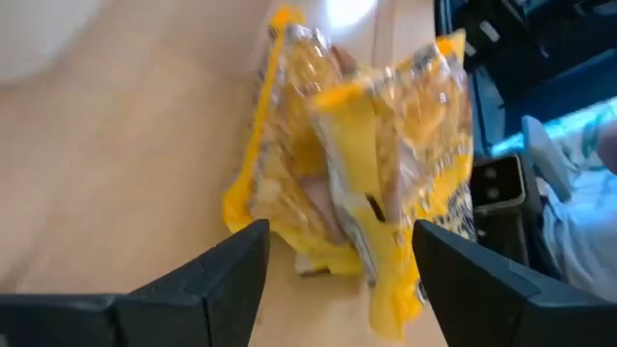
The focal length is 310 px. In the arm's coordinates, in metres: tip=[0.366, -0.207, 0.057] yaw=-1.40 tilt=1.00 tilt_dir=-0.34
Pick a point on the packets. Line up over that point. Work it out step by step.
Packets: pixel (357, 173)
Spot straight below the gripper: (256, 261)
Offset right in the image ≈ 0.012 m
Offset up in the image ≈ 0.027 m
Image right, in the arm's axes = (cos(yaw), sin(yaw)) = (cos(-1.40), sin(-1.40)) = (0.170, -0.985)
Image up, in the arm's axes = (-sin(yaw), cos(yaw)) = (0.985, 0.170)
Move = offset right · image right + offset up · image up = 0.012 · (0.170, -0.985) + 0.027 · (0.985, 0.170) = (0.029, -0.007) m
New position = tip + move = (0.366, -0.207) + (0.029, -0.007) = (0.395, -0.214) m
Distance to move = √(0.029² + (-0.007)²) = 0.030 m
Lined up already (within 0.02 m)? 0.030 ≥ 0.02, so no
